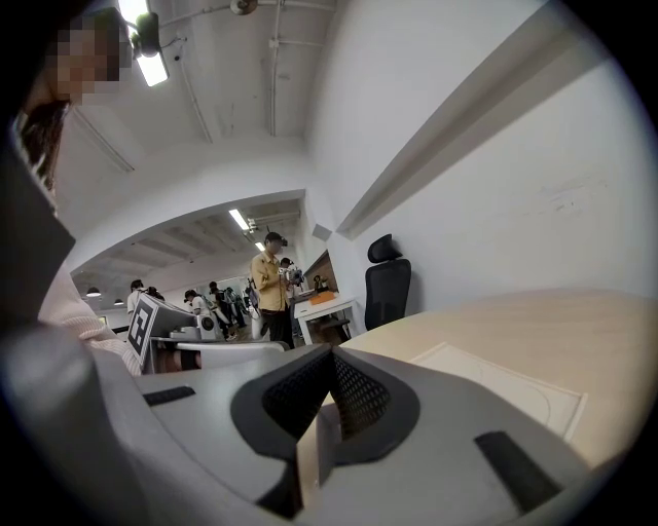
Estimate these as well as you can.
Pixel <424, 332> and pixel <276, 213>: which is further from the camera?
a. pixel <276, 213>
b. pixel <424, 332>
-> a
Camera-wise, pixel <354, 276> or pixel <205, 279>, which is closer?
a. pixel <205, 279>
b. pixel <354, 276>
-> b
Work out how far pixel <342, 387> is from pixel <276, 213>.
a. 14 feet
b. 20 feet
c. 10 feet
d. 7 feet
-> a
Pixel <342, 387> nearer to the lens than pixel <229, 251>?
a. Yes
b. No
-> a
